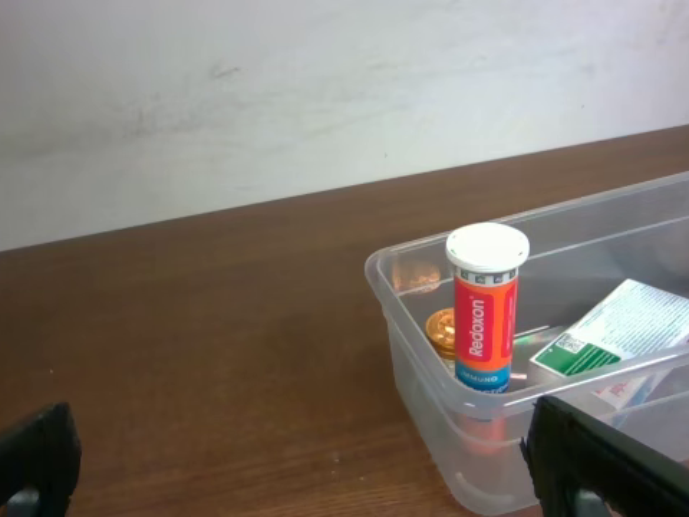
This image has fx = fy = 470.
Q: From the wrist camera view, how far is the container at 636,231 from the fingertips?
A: It's 31.8 centimeters.
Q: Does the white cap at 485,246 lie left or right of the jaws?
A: I'm going with right.
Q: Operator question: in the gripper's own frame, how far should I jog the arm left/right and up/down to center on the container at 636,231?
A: It's 22.4 centimeters to the right and 4.9 centimeters down in the gripper's frame.
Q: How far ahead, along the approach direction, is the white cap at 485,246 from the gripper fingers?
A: Approximately 11.7 centimeters.
